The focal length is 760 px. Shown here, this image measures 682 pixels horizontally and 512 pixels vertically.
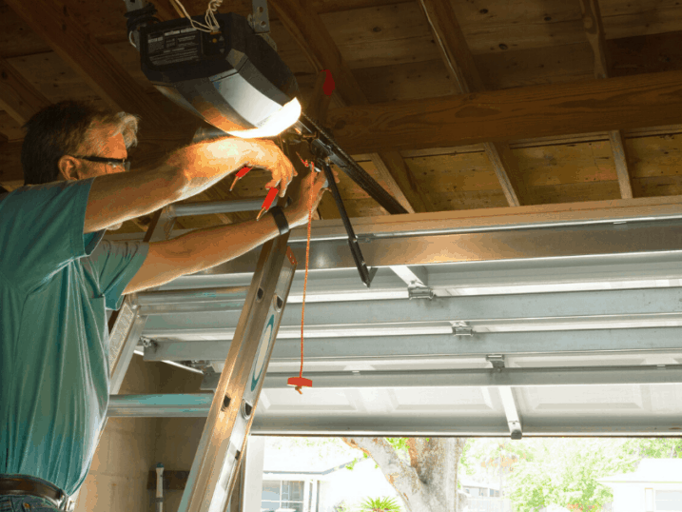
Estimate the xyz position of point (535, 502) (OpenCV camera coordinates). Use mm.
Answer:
(6398, 8067, 24658)

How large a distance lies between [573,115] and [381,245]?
2.61 ft

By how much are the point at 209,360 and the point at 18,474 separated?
8.92 ft

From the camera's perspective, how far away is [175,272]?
6.45 feet

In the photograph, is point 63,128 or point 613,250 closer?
point 63,128

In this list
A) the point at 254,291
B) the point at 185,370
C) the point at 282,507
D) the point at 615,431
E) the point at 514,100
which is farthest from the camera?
the point at 282,507

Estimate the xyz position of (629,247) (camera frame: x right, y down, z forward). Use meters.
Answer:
(0.91, -0.03, 2.37)

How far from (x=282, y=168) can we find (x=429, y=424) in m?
2.89

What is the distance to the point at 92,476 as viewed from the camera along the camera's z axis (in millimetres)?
5343

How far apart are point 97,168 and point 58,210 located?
38cm

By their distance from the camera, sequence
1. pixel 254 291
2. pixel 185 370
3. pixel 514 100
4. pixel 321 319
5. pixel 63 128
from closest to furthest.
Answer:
pixel 63 128, pixel 254 291, pixel 514 100, pixel 321 319, pixel 185 370

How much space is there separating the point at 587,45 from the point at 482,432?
231 centimetres

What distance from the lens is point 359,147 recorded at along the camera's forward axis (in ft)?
9.39

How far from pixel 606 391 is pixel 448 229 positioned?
6.44ft

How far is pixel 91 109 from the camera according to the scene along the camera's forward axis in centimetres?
177

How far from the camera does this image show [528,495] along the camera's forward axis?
2467 cm

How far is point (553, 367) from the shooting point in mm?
3734

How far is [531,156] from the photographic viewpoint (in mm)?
3561

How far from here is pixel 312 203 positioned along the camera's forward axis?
214 cm

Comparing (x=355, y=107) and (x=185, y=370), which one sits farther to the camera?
(x=185, y=370)

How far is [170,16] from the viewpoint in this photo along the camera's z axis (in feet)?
9.08

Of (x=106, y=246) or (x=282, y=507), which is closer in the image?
(x=106, y=246)

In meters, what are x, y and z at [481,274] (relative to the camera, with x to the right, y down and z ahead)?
(0.55, 0.07, 2.94)
